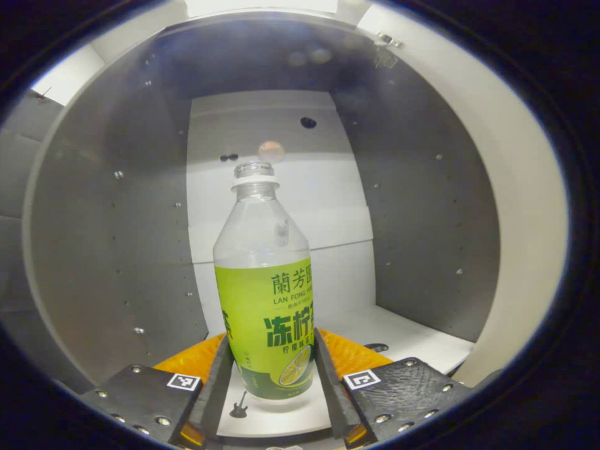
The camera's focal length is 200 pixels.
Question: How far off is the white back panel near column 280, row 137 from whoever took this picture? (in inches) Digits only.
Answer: 14.9

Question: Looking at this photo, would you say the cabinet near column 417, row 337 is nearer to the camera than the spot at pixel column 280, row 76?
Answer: Yes

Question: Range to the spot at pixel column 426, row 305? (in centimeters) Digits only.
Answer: 23.3

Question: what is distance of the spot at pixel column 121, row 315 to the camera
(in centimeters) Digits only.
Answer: 9.1

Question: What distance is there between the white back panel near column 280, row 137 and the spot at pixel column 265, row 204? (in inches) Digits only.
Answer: 12.9

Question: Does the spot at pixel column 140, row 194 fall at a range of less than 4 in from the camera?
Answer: No

